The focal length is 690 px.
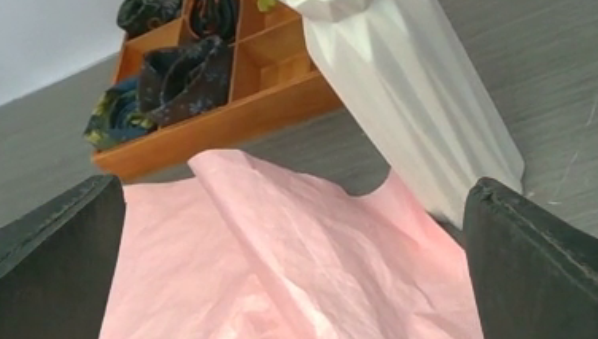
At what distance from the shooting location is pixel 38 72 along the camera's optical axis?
0.961 meters

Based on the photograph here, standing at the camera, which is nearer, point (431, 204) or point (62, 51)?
point (431, 204)

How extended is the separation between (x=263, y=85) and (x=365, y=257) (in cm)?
28.2

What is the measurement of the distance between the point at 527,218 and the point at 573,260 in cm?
2.0

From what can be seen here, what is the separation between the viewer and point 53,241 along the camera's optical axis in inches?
4.38

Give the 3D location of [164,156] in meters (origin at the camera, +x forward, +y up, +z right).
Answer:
(0.698, 0.014, -0.135)

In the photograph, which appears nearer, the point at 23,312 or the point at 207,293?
the point at 23,312

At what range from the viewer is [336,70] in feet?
1.244

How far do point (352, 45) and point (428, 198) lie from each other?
0.521ft

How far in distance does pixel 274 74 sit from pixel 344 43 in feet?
1.132

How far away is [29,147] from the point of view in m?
0.882

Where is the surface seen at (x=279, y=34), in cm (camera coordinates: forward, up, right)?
(67.8, 13.5, -2.0)

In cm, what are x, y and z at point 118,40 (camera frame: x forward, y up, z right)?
(91.1, 17.3, -24.1)

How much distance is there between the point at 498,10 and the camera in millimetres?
601

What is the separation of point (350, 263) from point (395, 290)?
34 mm

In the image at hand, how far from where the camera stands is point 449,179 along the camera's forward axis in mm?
450

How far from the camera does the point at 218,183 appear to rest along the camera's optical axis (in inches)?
19.56

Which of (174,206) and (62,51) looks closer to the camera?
(174,206)

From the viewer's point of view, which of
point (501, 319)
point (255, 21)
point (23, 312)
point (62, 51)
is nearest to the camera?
point (23, 312)

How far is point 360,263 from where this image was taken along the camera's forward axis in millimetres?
468

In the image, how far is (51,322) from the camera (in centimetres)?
11.2

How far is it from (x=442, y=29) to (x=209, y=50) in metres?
0.360

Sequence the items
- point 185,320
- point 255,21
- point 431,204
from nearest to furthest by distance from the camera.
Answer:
point 431,204, point 185,320, point 255,21
